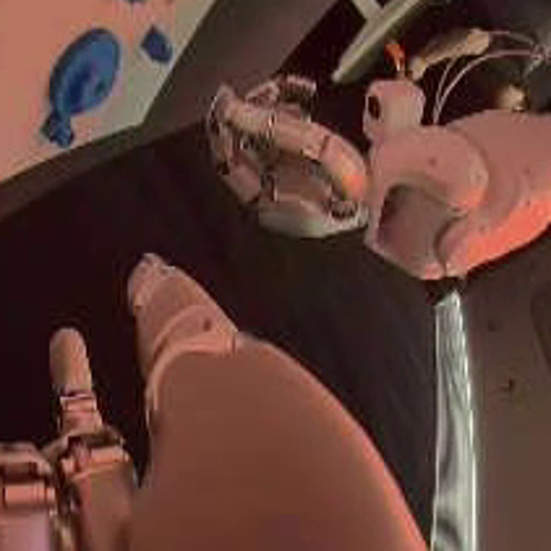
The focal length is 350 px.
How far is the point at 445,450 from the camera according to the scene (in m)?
1.82

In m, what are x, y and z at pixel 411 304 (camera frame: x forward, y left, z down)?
(2.377, -0.913, 0.113)

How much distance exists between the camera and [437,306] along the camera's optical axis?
293.4cm

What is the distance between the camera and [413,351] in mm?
2096

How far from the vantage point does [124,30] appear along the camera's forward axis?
240 mm

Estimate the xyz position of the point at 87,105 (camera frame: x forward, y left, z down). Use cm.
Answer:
(23.3, 12.8, -10.9)

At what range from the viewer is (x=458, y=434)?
6.177 feet

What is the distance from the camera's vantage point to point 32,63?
178mm

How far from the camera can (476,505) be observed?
1.50 meters

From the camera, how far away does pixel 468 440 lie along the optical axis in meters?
1.83

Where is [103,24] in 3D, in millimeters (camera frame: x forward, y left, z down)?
(215, 105, -149)

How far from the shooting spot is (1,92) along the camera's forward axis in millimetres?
168
